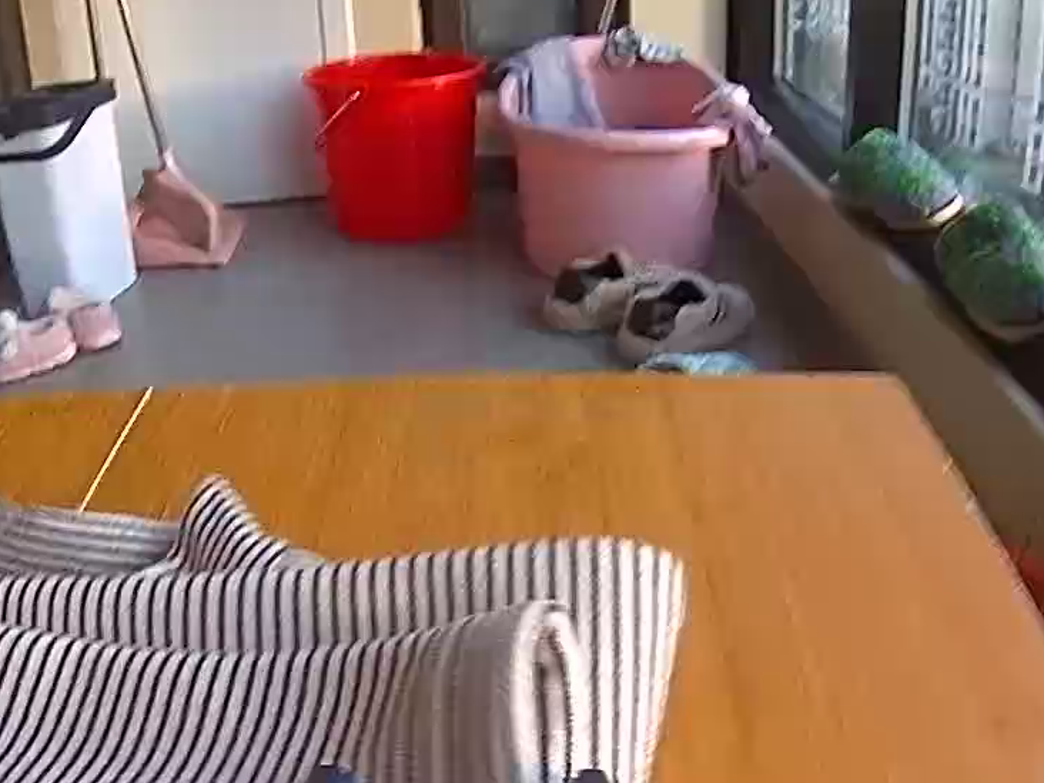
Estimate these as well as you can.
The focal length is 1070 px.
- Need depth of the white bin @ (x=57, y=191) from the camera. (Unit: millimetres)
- roughly 1620 millimetres
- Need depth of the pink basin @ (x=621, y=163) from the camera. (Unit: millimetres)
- roughly 1558 millimetres
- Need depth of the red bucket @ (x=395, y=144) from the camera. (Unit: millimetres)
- roughly 1828 millimetres
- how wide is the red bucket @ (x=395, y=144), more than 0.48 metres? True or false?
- false
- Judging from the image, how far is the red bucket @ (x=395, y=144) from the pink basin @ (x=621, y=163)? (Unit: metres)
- roughly 0.469 metres
